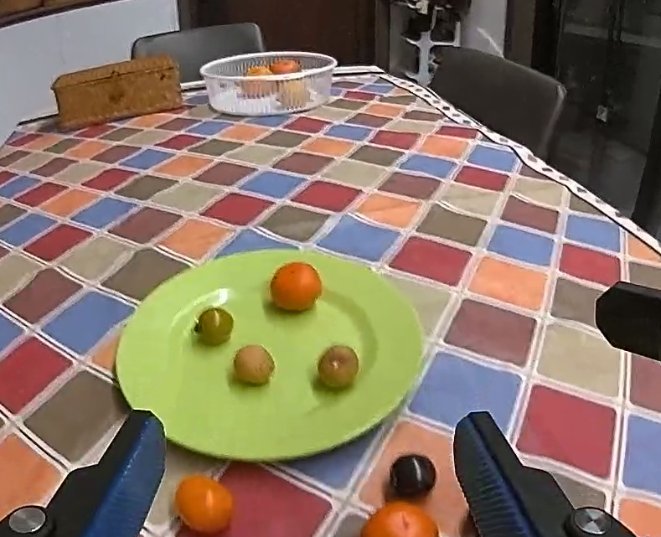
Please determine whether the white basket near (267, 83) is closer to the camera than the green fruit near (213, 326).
No
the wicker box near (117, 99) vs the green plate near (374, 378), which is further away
wicker box
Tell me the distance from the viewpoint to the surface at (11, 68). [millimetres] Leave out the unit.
1606
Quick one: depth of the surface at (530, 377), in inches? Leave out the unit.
13.8
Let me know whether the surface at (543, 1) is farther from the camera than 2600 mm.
No
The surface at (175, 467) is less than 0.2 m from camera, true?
No
